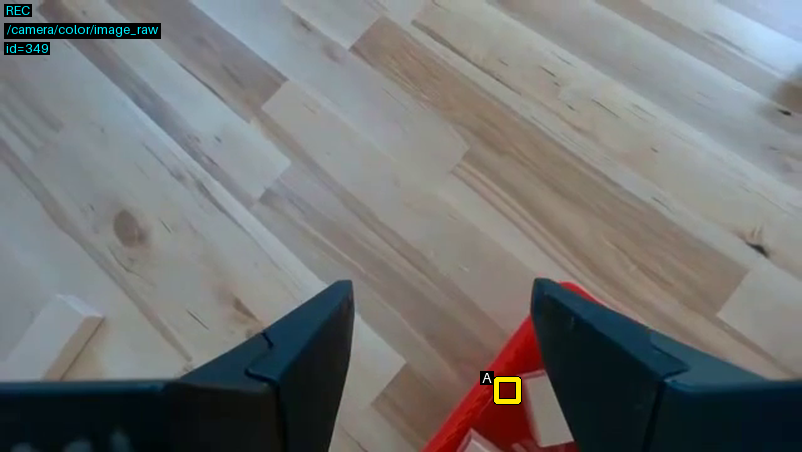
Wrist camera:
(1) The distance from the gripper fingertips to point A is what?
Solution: About 11.8 cm
